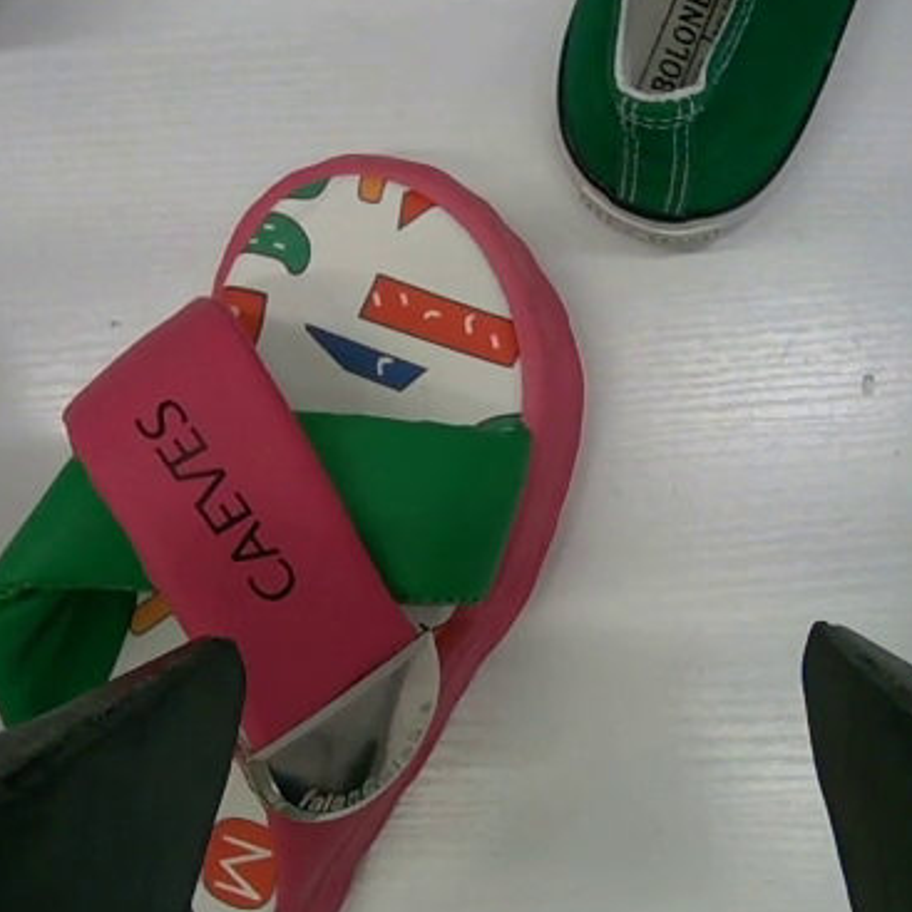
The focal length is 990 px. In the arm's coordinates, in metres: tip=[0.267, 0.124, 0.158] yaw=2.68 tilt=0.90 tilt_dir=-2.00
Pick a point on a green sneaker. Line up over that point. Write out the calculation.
Green sneaker: pixel (706, 26)
Going straight down, the gripper lands at: (557, 606)
Offset right in the image ≈ 0.036 m
Offset up in the image ≈ 0.129 m
Image right, in the arm's axes = (cos(yaw), sin(yaw)) = (cos(2.68), sin(2.68)) = (-0.895, 0.445)
Image up, in the arm's axes = (-sin(yaw), cos(yaw)) = (-0.445, -0.895)
Move = offset right · image right + offset up · image up = 0.036 · (-0.895, 0.445) + 0.129 · (-0.445, -0.895) = (-0.090, -0.099) m
Target = tip + move = (0.267, 0.124) + (-0.090, -0.099) = (0.177, 0.025) m
Length of the move = √((-0.090)² + (-0.099)²) = 0.134 m
Lined up already (within 0.02 m)? 0.134 ≥ 0.02, so no
